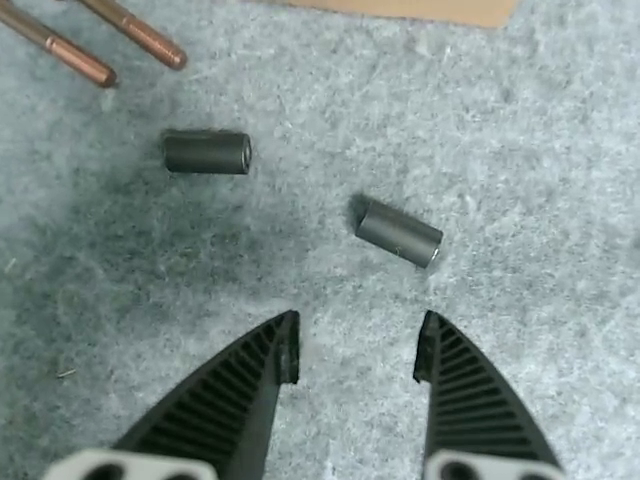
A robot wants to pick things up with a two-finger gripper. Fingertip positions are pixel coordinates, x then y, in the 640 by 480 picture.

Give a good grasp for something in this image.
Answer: [[207, 199], [212, 112]]

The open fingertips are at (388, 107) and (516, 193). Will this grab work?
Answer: No

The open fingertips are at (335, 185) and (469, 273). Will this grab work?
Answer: Yes

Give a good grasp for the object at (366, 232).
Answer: [[377, 276], [415, 196]]

